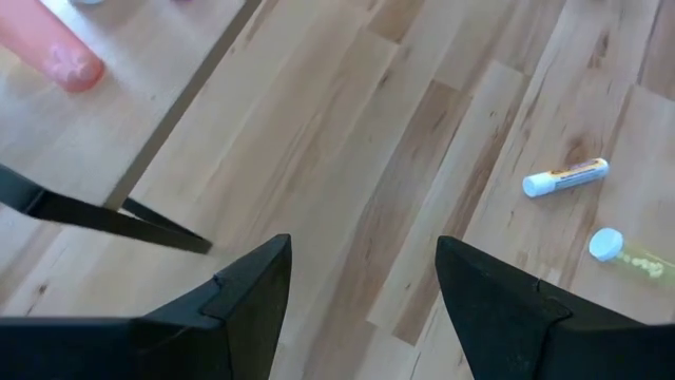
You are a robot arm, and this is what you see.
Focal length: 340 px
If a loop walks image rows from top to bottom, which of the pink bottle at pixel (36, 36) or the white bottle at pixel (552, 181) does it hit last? the white bottle
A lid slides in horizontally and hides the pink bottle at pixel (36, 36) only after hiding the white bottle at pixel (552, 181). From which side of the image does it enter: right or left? right
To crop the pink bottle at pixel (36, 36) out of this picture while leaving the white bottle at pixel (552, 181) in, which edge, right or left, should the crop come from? left
